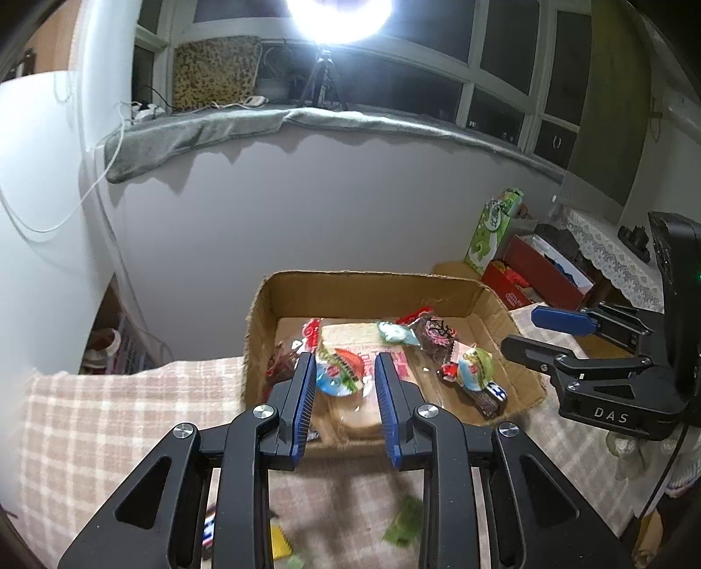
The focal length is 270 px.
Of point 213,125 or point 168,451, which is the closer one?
point 168,451

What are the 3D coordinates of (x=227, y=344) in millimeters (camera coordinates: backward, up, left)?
(-792, -169, 377)

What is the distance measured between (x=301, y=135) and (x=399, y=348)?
0.469m

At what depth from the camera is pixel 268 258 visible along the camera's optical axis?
65.1 centimetres

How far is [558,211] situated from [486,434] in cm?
132.0

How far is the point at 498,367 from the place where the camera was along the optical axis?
258mm

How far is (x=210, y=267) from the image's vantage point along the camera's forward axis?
607 millimetres

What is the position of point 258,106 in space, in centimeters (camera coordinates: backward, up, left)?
(-68.4, 59.3, 27.9)

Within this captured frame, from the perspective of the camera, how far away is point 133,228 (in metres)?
0.464

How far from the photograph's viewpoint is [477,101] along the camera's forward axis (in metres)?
1.212

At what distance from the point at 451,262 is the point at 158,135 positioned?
3.071 feet

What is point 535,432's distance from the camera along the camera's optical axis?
212 millimetres

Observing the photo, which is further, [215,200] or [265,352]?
[215,200]

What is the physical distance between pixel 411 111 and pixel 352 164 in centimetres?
98.7

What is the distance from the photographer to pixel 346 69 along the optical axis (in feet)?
3.145

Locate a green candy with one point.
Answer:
(405,521)

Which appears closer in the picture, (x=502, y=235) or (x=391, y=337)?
(x=391, y=337)

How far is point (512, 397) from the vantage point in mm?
227
